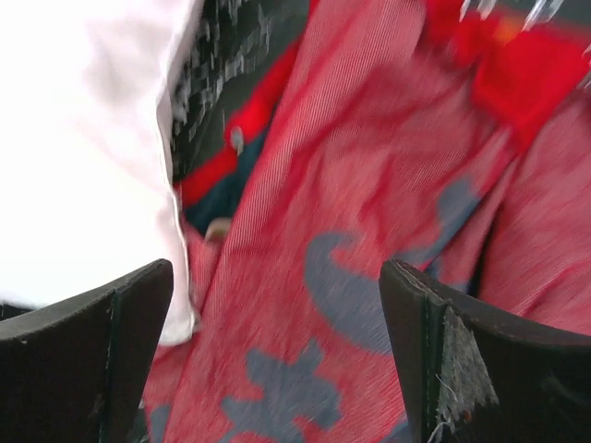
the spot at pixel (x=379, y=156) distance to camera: 248 mm
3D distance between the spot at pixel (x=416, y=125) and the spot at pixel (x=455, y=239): 85 mm
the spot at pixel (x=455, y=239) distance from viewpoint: 253 mm
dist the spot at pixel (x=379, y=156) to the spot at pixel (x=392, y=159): 12 mm
